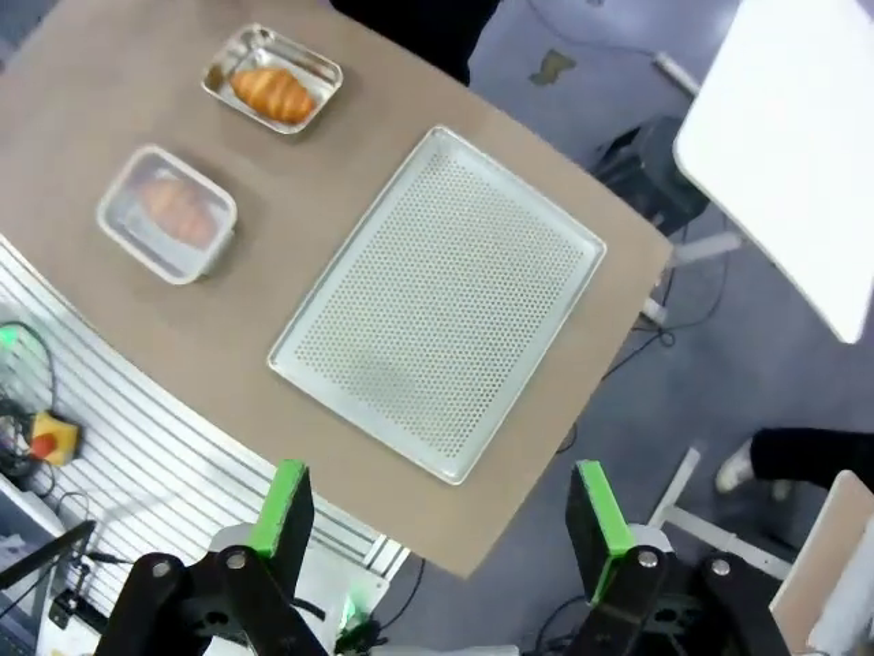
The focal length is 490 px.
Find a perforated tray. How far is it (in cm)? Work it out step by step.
Location: (429, 320)
Endpoints: (359, 426), (524, 183)
Apparent span = √((524 - 359)² + (426 - 183)²) = 294 px
True span ≈ 40.8 cm
Depth = focal length × true span / apparent span = 490 × 40.8 / 294 = 68.0 cm
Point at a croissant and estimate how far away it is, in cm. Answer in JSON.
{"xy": [271, 92], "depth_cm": 58.9}
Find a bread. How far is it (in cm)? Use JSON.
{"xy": [174, 204], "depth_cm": 60.7}
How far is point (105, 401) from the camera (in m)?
0.71
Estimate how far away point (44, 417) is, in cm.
64.4
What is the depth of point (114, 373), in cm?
71.8
